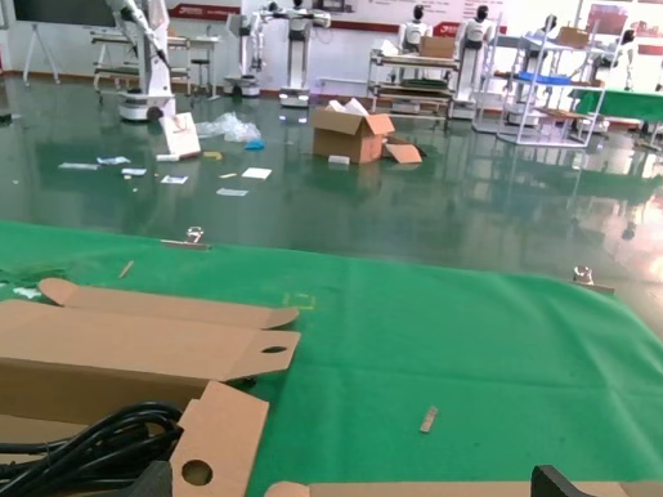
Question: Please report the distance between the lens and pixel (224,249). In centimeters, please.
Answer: 74.8 cm

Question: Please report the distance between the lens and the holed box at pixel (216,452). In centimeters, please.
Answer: 32.0 cm

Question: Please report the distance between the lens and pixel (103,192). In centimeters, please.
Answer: 312.4 cm

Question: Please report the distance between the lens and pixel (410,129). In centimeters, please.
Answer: 524.7 cm

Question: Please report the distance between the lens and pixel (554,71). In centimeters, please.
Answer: 489.2 cm

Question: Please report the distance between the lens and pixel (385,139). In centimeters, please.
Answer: 442.8 cm

